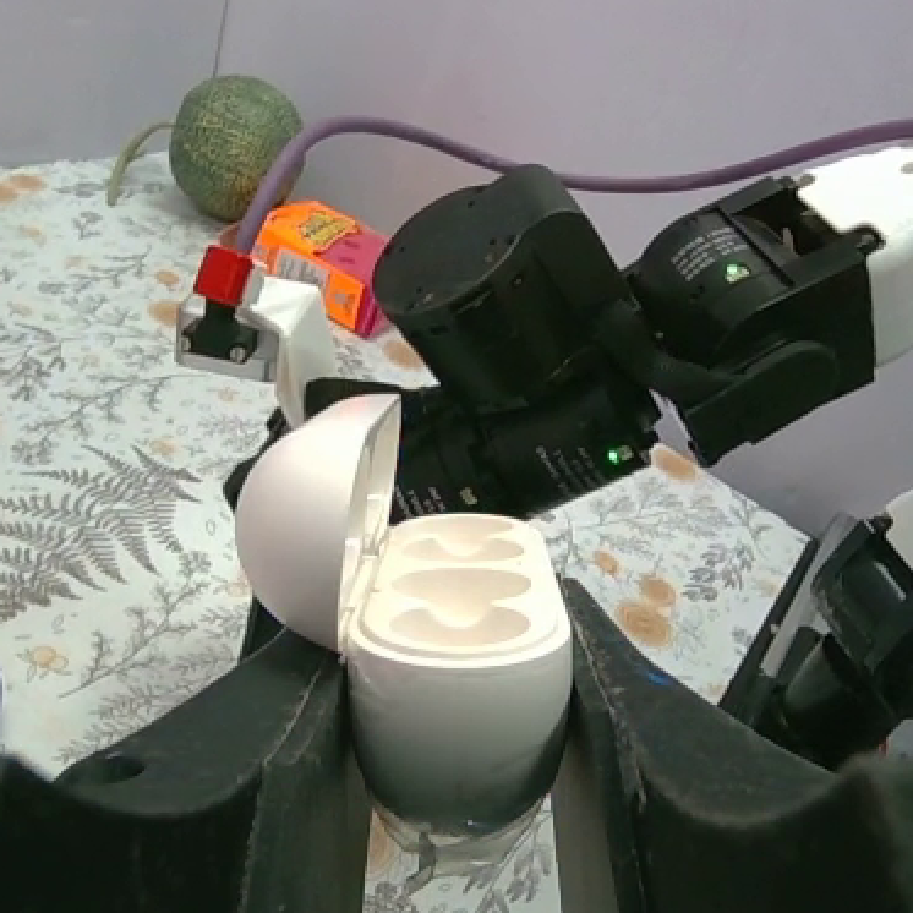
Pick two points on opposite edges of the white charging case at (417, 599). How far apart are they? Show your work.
True size: about 5.3 cm
Opposite edges: (310, 419), (538, 801)
Apparent size = sqrt((538 - 310)^2 + (801 - 419)^2) = 445 px
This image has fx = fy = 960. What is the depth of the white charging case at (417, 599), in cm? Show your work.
Depth = focal length * true size / apparent size = 960 * 5.3 / 445 = 11.4 cm
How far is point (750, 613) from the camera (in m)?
0.669
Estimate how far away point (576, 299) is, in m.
0.306
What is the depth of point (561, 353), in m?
0.312
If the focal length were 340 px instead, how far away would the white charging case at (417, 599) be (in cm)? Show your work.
Depth = focal length * true size / apparent size = 340 * 5.3 / 445 = 4.0 cm
